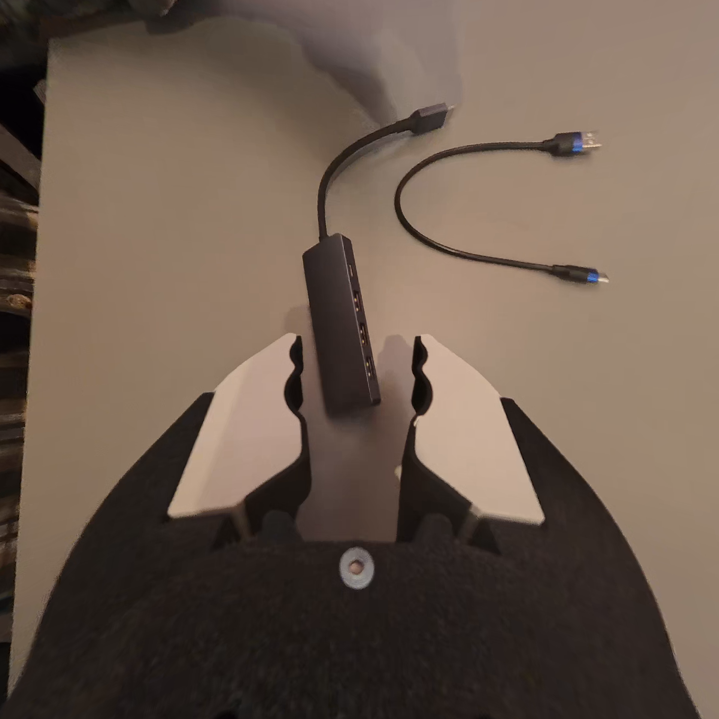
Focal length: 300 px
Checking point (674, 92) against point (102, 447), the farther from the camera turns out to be point (674, 92).
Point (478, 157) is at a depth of 8.3 in.
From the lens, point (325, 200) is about 8.0 in away.
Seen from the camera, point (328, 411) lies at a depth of 7.1 in.
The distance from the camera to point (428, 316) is 7.6 in.
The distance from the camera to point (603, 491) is 6.9 in.
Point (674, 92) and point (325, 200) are 10.5 in apart.
